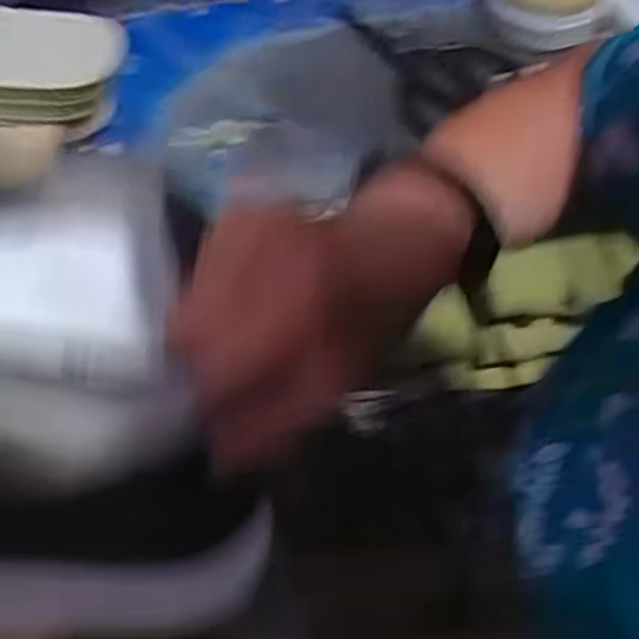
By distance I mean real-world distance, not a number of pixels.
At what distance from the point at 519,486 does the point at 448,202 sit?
13.8 cm

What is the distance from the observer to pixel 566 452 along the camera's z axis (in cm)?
35.0

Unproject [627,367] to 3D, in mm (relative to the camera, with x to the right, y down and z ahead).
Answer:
(123, 20, 324)

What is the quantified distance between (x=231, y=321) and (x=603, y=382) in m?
0.171

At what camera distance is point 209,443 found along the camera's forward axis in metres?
0.255

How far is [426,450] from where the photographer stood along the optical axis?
0.586 metres

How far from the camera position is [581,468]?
0.337 m

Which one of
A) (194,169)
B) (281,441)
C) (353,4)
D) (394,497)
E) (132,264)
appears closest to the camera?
(281,441)

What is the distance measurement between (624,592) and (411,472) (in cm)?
28.6

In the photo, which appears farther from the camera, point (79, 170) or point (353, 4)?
point (353, 4)

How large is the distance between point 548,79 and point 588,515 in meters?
0.210

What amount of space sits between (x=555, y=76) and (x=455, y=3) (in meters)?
0.367

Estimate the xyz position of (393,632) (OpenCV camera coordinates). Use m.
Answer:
(0.080, 0.338, 0.833)

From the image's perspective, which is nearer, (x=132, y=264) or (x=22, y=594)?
(x=22, y=594)

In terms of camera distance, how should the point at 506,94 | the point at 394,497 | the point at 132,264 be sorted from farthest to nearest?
the point at 394,497 → the point at 506,94 → the point at 132,264

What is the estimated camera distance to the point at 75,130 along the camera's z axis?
622 mm

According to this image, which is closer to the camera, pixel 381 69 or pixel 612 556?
pixel 612 556

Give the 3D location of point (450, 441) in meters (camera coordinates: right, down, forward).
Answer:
(0.096, 0.091, 0.584)

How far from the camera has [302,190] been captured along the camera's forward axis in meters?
0.634

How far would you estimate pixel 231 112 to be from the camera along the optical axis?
0.687 meters

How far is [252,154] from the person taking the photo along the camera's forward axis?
663mm

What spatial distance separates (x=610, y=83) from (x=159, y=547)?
279 millimetres

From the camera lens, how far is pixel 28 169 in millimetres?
639
